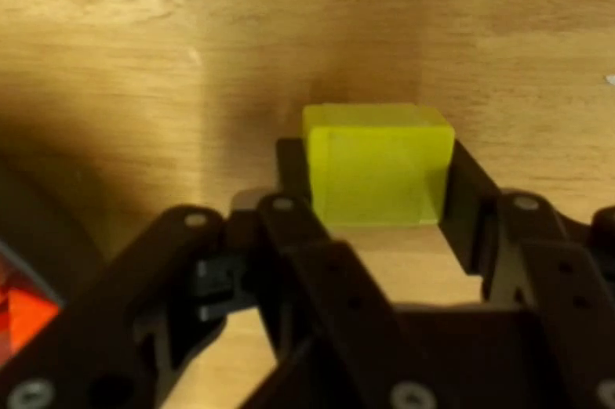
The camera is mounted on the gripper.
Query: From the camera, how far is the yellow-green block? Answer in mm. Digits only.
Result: 151
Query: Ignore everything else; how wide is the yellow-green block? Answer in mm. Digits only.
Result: 38
